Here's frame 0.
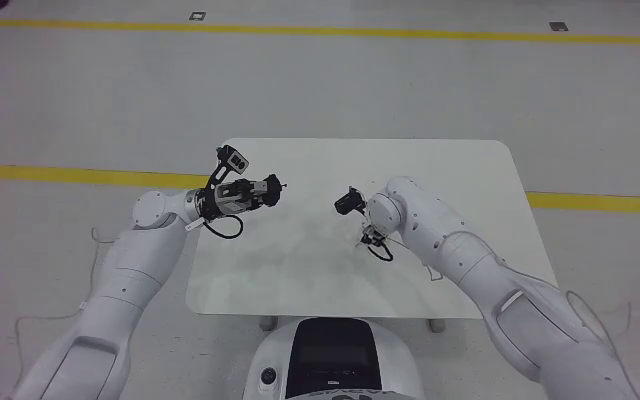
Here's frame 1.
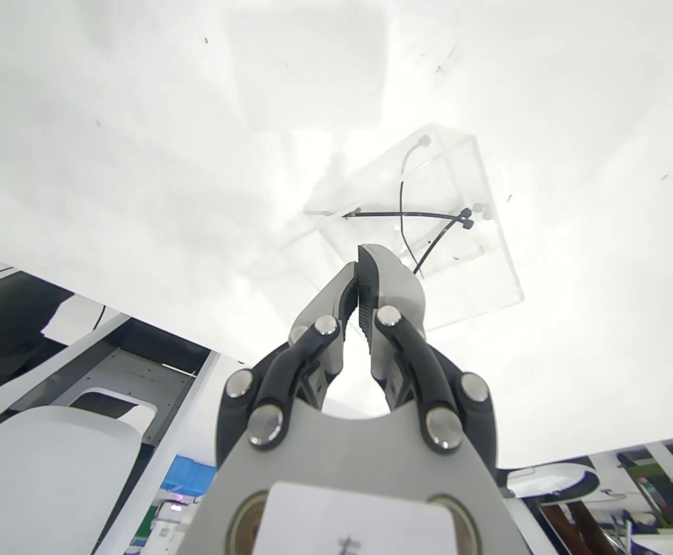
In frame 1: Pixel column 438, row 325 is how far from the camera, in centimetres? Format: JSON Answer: {"value_cm": 19.9}
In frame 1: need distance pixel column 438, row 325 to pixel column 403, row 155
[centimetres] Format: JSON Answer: {"value_cm": 14.2}
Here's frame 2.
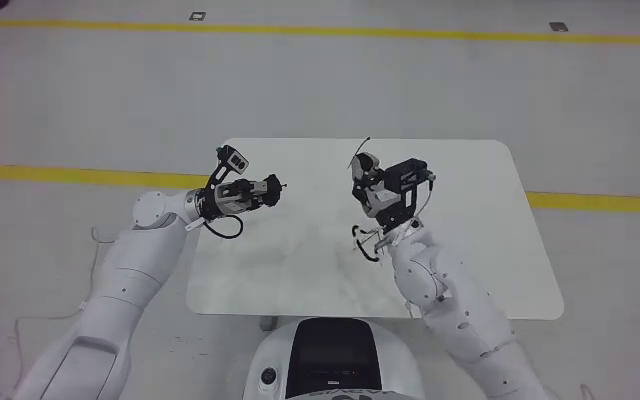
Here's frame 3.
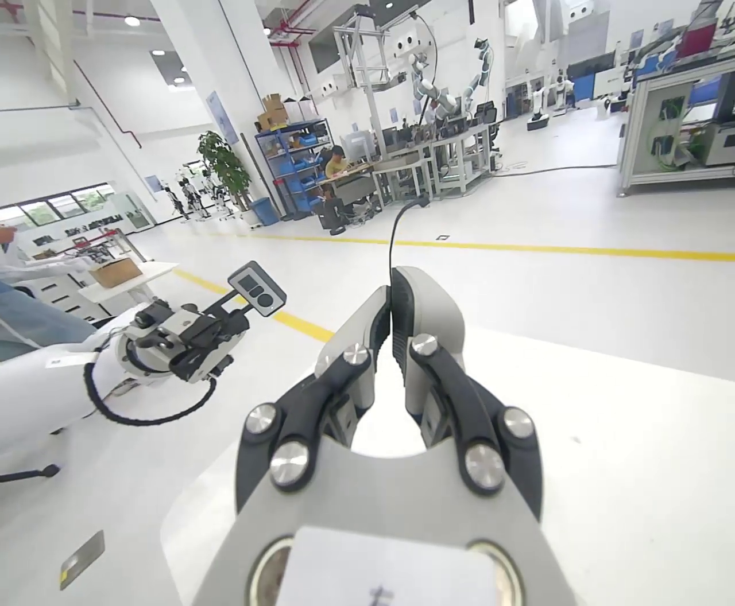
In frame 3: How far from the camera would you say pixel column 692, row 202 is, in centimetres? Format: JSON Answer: {"value_cm": 204.5}
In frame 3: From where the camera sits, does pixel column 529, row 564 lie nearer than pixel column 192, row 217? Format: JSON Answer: {"value": true}
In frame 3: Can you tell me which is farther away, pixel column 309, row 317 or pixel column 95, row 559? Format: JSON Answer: {"value": "pixel column 309, row 317"}
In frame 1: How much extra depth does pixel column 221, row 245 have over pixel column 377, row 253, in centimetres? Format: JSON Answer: {"value_cm": 5.0}
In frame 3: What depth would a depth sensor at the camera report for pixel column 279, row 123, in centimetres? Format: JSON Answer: {"value_cm": 461.4}
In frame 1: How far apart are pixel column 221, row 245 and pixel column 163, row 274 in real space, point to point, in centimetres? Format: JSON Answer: {"value_cm": 6.1}
